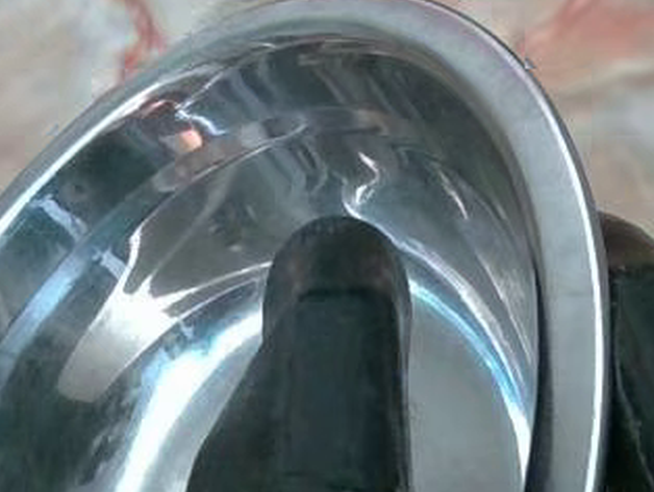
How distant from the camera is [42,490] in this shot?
0.154m

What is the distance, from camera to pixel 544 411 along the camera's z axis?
65mm

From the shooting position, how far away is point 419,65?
108 mm

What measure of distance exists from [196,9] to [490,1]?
0.496 feet

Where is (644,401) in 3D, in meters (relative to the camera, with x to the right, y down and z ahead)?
(0.024, 0.012, 0.062)

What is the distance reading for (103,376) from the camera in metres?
0.160

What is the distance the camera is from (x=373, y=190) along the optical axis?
0.138 metres

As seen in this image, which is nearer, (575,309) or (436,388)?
(575,309)

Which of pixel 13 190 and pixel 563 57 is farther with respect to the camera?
pixel 563 57

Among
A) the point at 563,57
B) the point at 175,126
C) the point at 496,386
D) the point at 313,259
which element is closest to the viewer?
the point at 313,259

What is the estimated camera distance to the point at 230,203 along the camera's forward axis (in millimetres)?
157

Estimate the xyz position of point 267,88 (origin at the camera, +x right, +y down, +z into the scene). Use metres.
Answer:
(-0.010, -0.026, 0.141)

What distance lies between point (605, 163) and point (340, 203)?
0.092m

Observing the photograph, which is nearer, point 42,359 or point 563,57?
point 42,359

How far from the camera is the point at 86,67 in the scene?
0.393 m

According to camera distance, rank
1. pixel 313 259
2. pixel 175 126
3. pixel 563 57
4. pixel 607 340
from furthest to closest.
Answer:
pixel 563 57, pixel 175 126, pixel 313 259, pixel 607 340

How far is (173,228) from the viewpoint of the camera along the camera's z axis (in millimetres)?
160

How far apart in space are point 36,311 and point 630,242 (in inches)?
4.54

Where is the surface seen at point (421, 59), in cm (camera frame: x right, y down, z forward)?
(1.2, -2.3, 10.6)

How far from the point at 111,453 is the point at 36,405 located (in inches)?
0.64

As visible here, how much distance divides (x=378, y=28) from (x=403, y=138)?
0.019 meters

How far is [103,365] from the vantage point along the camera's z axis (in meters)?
0.161
